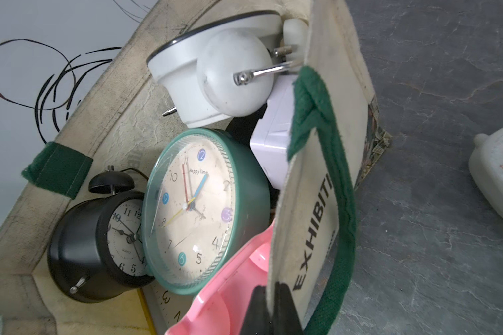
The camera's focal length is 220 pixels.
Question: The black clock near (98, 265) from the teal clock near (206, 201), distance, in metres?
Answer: Around 0.096 metres

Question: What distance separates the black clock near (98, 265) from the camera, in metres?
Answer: Around 0.171 metres

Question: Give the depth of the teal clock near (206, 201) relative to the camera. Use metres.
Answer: Around 0.170 metres

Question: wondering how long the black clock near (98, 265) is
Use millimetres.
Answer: Around 99 millimetres

